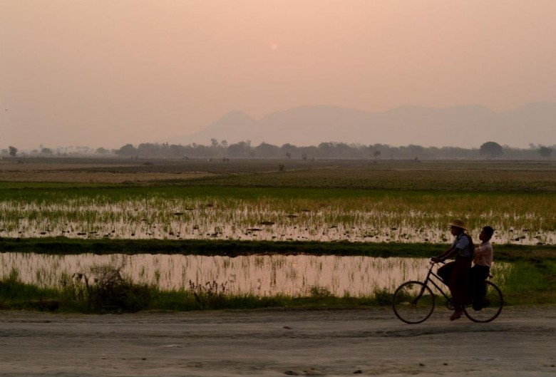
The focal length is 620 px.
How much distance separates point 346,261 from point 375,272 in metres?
2.18

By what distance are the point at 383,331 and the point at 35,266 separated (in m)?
12.8

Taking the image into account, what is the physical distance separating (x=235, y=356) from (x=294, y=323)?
2374 mm

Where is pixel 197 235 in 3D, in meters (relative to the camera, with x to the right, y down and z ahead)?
(-3.37, 1.96, 25.62)

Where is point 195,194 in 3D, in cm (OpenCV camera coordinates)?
(-616, 43, 4603)

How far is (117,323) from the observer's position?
11062 mm

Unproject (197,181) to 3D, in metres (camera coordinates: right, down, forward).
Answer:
(-8.49, -0.75, 64.56)

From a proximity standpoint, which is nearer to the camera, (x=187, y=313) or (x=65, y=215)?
(x=187, y=313)

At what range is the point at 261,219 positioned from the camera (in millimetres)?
31141

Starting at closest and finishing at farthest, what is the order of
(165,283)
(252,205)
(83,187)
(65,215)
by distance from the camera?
(165,283)
(65,215)
(252,205)
(83,187)

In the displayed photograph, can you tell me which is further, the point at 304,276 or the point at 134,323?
the point at 304,276

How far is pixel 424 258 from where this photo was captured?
21.1m

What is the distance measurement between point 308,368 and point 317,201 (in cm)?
3246

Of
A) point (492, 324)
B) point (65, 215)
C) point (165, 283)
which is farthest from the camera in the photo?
point (65, 215)

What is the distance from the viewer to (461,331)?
33.8 feet

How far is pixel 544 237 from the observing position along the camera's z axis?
25.5m

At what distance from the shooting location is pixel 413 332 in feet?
33.6

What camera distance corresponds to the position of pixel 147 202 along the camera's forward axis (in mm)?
39281

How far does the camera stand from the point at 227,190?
49500 mm

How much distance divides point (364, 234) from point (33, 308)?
15894 mm

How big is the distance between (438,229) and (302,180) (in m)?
39.8

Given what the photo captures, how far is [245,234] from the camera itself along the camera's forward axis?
1021 inches
